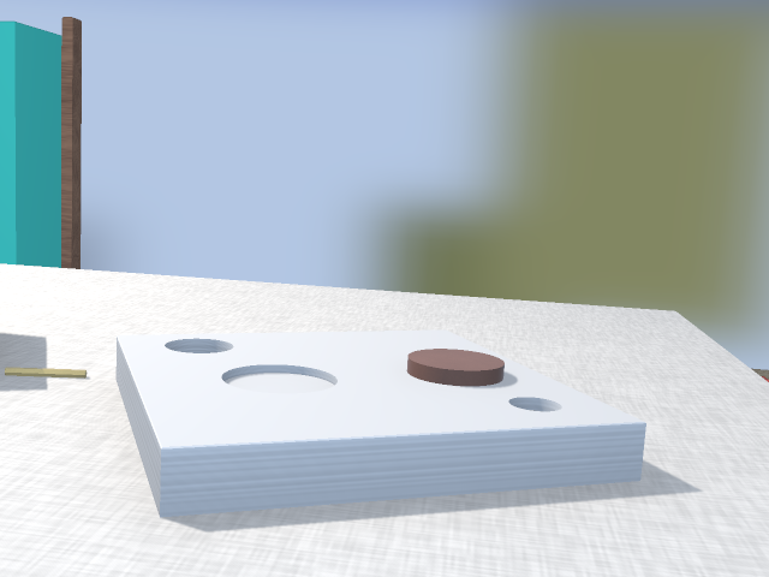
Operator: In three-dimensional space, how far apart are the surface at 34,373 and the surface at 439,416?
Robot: 9.1 inches.
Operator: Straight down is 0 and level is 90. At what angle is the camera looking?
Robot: 82 deg.
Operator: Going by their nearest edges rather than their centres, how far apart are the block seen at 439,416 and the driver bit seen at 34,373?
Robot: 0.6 inches.
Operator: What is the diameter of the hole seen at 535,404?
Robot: 0.8 inches.
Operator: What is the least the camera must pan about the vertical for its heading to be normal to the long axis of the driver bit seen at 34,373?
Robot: 6 deg.
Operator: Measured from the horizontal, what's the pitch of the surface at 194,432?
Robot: 0 deg.
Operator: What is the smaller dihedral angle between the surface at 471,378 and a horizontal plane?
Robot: 90 deg.
